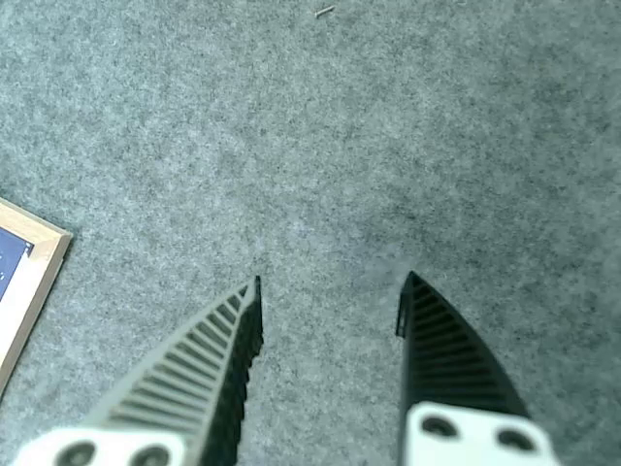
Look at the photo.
point (473, 372)/point (146, 183) closer to camera - Point (473, 372)
far object point (311, 372) vs point (169, 446) - Point (311, 372)
camera range to point (99, 179) - 192 mm
dist point (600, 323) to point (473, 372) - 129 mm
Euclidean distance point (146, 183) to point (204, 352) - 112 mm
